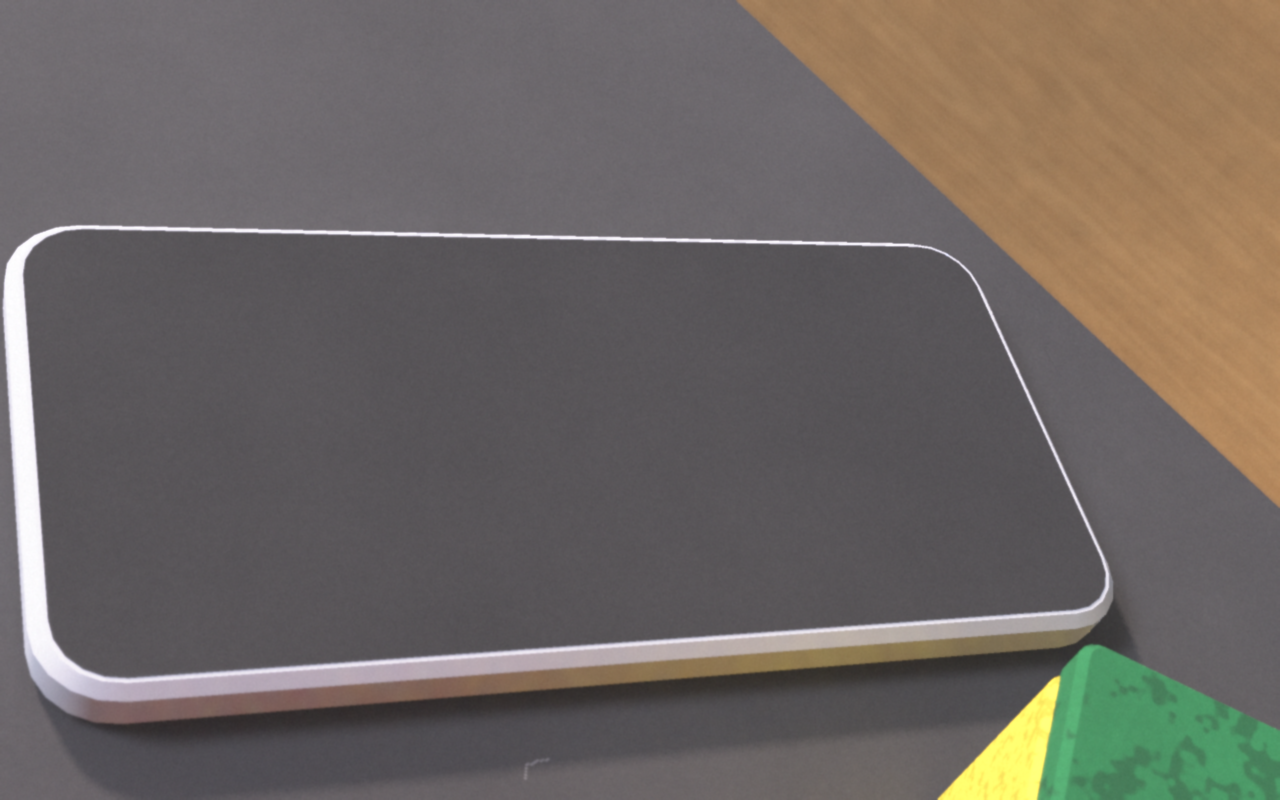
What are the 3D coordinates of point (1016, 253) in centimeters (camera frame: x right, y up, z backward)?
(31.8, 12.4, -152.0)

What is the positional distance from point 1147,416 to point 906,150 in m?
1.31

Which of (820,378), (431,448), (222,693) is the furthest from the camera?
(820,378)

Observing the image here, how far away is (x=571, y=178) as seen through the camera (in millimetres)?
274

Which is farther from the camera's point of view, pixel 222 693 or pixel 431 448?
pixel 431 448

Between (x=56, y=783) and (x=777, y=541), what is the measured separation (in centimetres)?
9.2

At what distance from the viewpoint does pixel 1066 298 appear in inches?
59.20

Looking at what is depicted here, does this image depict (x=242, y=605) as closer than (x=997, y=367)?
Yes

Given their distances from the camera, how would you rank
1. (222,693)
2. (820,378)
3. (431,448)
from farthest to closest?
(820,378) > (431,448) > (222,693)

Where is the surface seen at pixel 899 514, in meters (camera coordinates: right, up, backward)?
(0.035, -0.015, -0.241)

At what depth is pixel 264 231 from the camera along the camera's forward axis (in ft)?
0.78

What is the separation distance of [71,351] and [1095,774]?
128 mm

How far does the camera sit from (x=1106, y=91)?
1.71 metres

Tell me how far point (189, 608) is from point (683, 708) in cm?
6.1

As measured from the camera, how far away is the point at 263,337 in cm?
22.7

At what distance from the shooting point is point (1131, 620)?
0.832 feet

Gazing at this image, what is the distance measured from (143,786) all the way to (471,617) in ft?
0.14

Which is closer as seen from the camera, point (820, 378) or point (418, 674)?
point (418, 674)

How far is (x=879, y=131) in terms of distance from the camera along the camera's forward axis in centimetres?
156.6

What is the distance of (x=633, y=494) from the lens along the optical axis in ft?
0.75

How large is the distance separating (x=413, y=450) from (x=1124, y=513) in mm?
109

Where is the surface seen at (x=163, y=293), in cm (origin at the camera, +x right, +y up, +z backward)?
(-6.0, 1.3, -22.6)

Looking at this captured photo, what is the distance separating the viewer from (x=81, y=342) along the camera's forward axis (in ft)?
0.71
